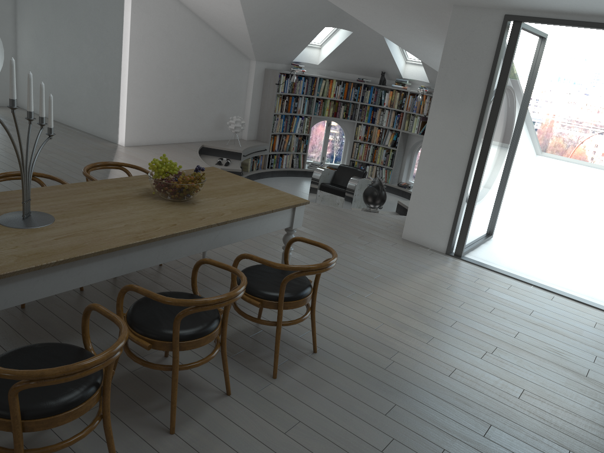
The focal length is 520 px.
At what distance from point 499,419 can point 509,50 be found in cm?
338

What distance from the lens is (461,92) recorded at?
518cm

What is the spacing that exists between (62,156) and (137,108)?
4.93 feet

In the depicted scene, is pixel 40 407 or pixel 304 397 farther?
pixel 304 397

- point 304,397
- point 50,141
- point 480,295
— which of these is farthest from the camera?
point 50,141

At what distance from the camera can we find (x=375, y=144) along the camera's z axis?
10.6 metres

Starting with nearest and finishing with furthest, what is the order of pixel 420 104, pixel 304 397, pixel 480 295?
pixel 304 397 < pixel 480 295 < pixel 420 104

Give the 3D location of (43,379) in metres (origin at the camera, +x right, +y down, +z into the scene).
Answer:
(-0.85, 0.55, 1.72)

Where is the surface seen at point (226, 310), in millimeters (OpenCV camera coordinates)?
(-391, 514, 2695)

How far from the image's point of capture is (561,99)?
20.3 metres

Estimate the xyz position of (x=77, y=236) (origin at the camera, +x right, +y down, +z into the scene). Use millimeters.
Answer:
(-1114, 126, 2594)

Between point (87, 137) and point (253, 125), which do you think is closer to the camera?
point (87, 137)

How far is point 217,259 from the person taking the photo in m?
4.53

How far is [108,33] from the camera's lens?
7.84 metres

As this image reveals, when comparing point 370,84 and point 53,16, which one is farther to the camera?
point 370,84

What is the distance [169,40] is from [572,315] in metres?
6.69

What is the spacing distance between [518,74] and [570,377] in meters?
17.2

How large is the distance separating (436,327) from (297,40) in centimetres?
663

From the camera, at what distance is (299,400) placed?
9.48 feet

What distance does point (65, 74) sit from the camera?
343 inches

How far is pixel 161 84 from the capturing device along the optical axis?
8237 mm

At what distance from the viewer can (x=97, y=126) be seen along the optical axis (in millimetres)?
8387

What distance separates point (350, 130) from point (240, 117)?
2752mm
